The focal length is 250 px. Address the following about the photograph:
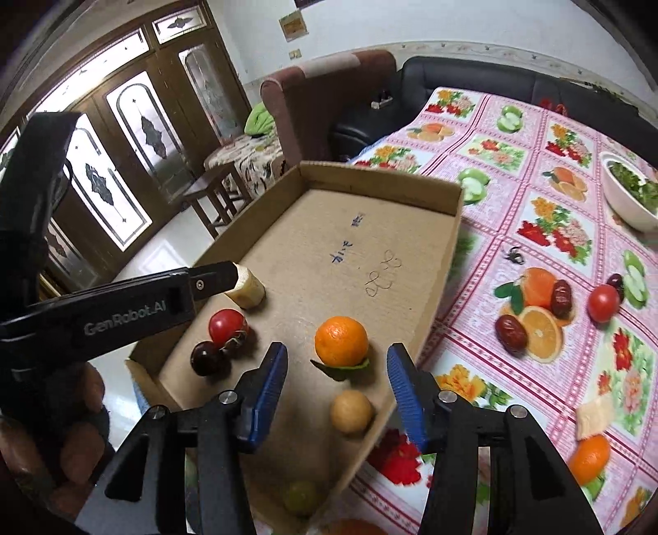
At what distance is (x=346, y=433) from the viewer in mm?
138

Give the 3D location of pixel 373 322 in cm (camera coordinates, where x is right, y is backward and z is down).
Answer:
(2.7, -18.3, 2.8)

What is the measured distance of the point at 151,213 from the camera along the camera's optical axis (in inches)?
88.41

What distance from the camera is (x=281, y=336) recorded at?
19.1cm

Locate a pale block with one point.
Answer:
(592, 416)

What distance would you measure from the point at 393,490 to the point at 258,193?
195.7cm

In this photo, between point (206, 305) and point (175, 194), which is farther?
point (175, 194)

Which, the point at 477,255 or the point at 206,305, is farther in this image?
the point at 206,305

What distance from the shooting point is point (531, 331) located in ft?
0.487

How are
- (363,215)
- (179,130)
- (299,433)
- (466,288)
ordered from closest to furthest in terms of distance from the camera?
(299,433)
(466,288)
(363,215)
(179,130)

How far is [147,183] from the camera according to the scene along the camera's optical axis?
204.8cm

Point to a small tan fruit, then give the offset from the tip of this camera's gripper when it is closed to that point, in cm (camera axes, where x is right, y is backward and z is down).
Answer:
(352, 411), offset (0.8, 0.0, 3.5)

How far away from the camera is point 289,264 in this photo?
237 millimetres

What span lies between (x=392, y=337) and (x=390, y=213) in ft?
0.451

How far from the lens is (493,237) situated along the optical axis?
21.0cm

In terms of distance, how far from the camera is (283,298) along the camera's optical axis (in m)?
0.213

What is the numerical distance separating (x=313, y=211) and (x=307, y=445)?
0.236 metres

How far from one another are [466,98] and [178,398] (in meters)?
0.635

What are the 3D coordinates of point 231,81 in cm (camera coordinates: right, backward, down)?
(-125.8, -214.0, -243.6)

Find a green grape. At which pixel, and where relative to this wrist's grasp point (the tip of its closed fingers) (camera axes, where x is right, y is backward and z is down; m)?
(300, 497), offset (-0.021, 0.026, 0.084)

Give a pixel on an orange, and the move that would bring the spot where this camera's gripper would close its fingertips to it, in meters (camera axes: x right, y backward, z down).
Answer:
(341,339), offset (0.002, -0.018, -0.003)
